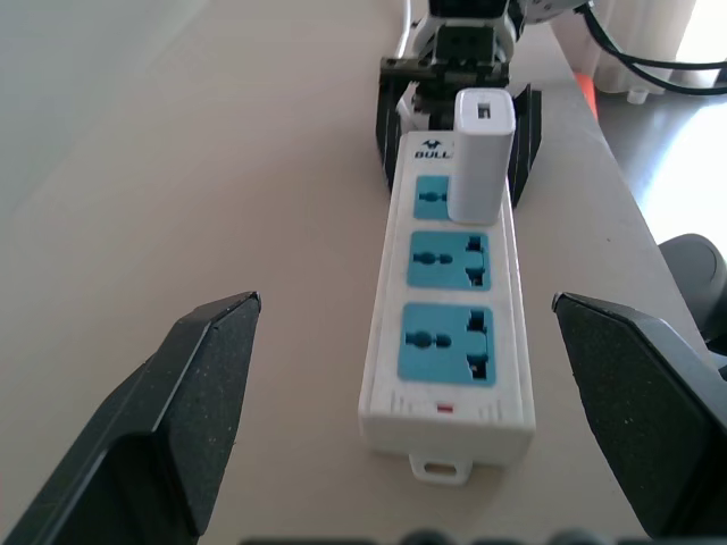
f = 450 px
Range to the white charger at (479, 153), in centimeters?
Approximately 16.4 centimeters.
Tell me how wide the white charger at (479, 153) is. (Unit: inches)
It's about 0.8 inches across.
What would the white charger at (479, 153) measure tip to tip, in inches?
My estimate is 2.1 inches.
